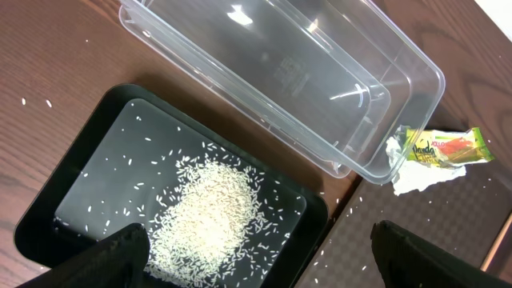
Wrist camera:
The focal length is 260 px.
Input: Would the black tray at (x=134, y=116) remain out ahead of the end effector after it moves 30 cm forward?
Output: No
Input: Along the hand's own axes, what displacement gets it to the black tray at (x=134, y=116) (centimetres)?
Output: left 13.3 / down 2.3 / forward 19.2
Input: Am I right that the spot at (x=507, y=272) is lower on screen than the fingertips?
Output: Yes
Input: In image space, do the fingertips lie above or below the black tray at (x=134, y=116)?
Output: Below
